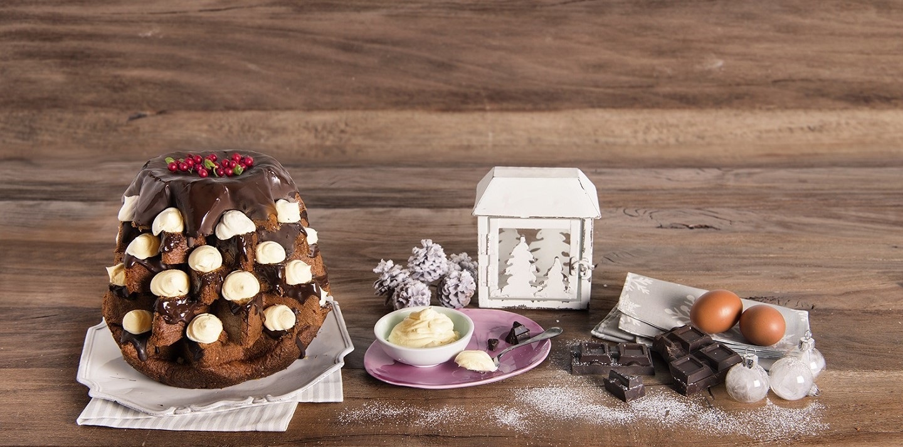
> Looking at the picture, what's the actual width of the white lantern? Measure in metres.
about 0.13 metres
> The white bowl at <424, 352> is how far from the pink ceramic plate at <451, 368>? Measure in metres.
about 0.04 metres
> Ignore everything else; how wide is the broken chocolate piece at <695, 358>? Measure in metres.
about 0.07 metres
> What's the overall length of the pink ceramic plate? Measure in metres.
about 0.19 metres
> When you look at this photo, can you tell me which of the two, the white lantern or the white cloth napkin at <214, 416>, is positioned farther away from the camera that took it?
the white lantern
> How wide should I open the fingers to get around the cake crust? Measure in metres.
about 0.24 metres
